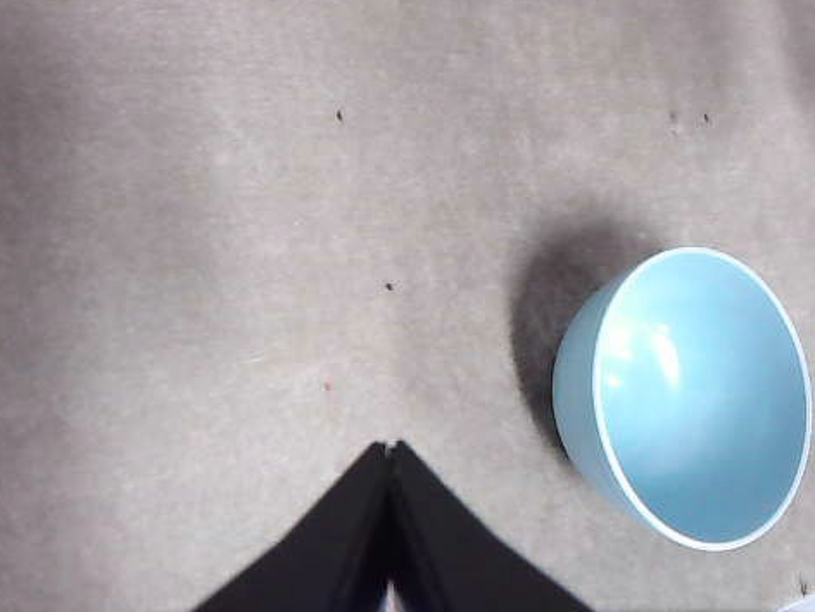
required jaw opening for the bowl at pixel column 679, row 389 (centimetres): 12.0
the bowl at pixel column 679, row 389 z-depth (centimetres): 37.8
